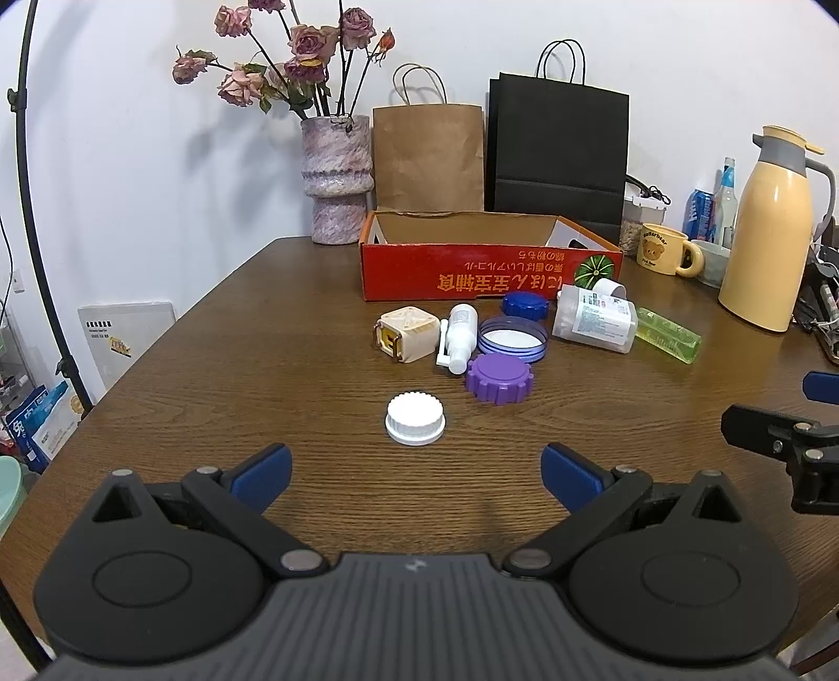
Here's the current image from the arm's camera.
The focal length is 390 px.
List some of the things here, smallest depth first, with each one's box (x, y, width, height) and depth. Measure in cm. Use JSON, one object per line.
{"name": "white bottle cap", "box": [385, 392, 60, 54], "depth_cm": 25.8}
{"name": "purple plastic cap", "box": [466, 354, 68, 51], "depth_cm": 29.4}
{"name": "white spray bottle", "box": [436, 304, 42, 71], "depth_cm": 33.4}
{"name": "beige cube", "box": [374, 306, 66, 57], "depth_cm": 33.4}
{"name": "green transparent bottle", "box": [637, 307, 64, 57], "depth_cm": 34.2}
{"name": "clear plastic jar", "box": [553, 285, 85, 69], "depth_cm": 35.5}
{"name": "blue plastic cap", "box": [502, 291, 46, 31], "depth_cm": 42.0}
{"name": "red cardboard box", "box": [359, 211, 264, 90], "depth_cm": 44.0}
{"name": "yellow mug", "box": [637, 224, 67, 54], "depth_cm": 60.4}
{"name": "black paper bag", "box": [485, 74, 144, 169], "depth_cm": 60.6}
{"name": "marble flower vase", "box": [301, 115, 73, 130], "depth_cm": 62.2}

